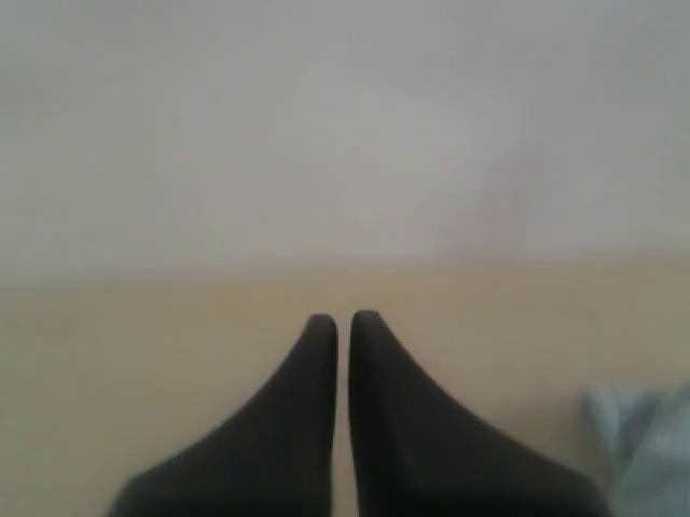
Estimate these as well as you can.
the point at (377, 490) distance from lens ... 6.8 centimetres.
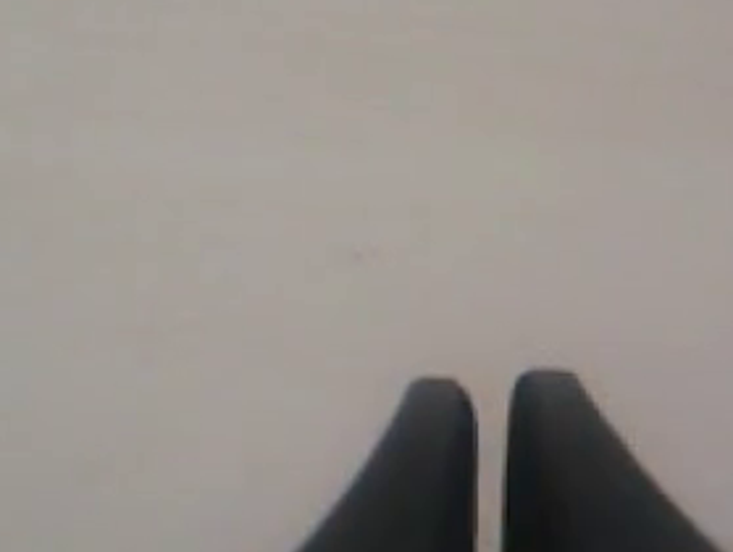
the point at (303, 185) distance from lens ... 42.7 centimetres.
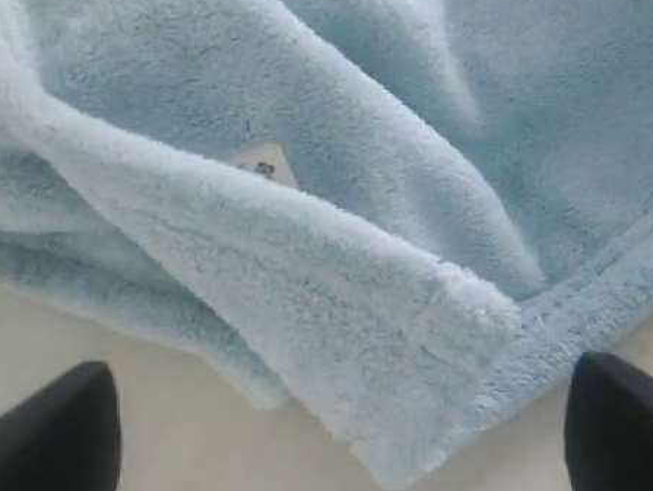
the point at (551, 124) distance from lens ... 24.9 centimetres.
